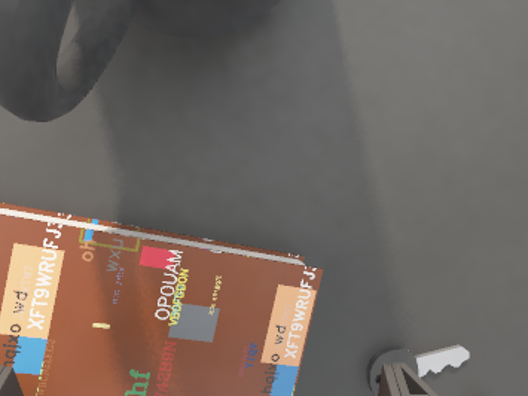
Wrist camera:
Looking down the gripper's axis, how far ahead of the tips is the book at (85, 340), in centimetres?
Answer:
2.0
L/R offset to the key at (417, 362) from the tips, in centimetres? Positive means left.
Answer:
-7.3
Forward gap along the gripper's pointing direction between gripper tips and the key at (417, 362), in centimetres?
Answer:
5.0
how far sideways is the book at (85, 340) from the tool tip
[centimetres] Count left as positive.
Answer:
3.5
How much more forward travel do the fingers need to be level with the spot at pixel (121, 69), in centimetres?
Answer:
6.8
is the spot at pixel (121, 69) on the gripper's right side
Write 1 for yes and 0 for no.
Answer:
0
